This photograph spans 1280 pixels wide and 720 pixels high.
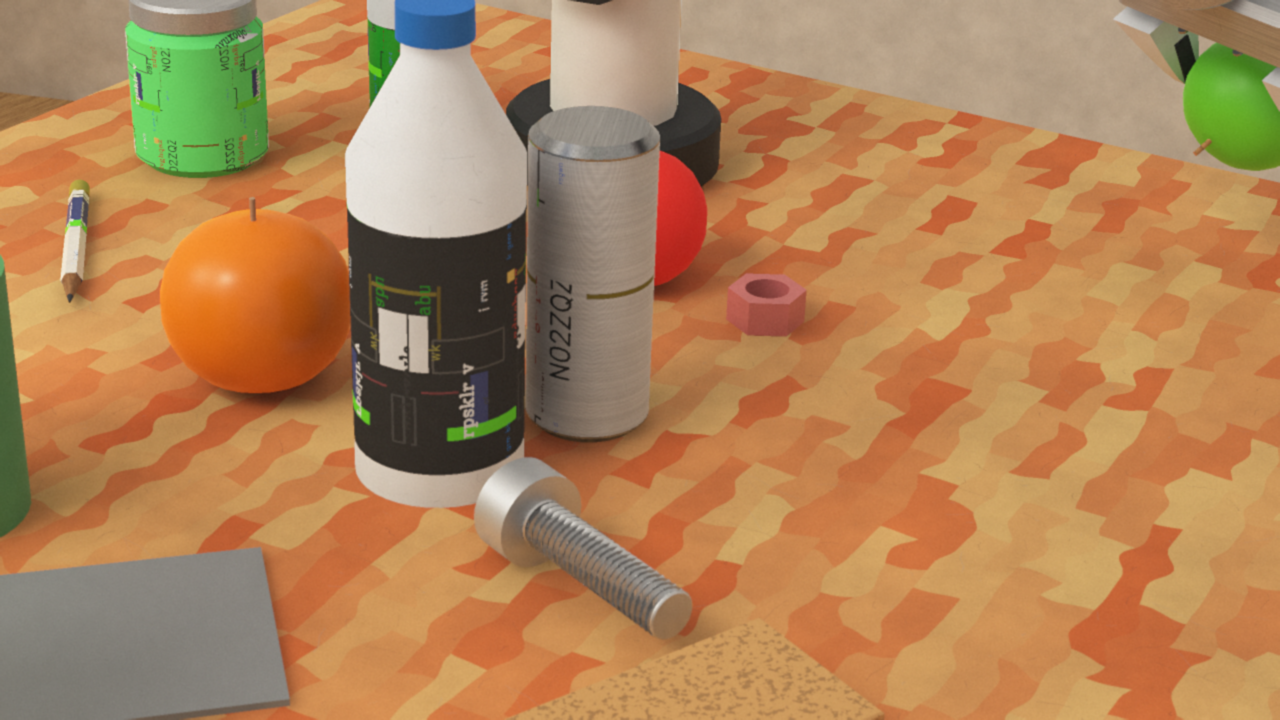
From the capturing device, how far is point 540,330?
87.7 centimetres

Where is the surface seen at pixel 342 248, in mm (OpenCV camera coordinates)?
(-149, -56, 1060)

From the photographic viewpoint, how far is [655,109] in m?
1.124

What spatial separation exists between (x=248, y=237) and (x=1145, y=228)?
487 millimetres

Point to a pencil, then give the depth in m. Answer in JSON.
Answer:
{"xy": [75, 237], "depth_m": 1.038}

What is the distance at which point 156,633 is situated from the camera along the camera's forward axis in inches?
29.84

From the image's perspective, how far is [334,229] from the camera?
1080mm

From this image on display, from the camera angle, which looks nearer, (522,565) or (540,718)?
(540,718)

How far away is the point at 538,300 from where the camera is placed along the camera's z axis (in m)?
0.872

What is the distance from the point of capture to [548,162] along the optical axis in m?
0.840

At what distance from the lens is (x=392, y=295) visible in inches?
31.71

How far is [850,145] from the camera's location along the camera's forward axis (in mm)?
1207

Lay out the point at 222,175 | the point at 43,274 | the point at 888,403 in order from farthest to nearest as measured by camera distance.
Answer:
the point at 222,175
the point at 43,274
the point at 888,403

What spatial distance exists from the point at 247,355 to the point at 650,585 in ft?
0.750

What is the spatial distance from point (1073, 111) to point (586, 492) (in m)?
2.409

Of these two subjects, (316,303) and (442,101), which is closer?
(442,101)

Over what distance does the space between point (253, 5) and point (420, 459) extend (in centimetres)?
37.8

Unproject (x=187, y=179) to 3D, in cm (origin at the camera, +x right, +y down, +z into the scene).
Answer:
(-24.1, -9.6, 113.1)

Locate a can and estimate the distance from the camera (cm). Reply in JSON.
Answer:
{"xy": [590, 271], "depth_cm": 85.4}
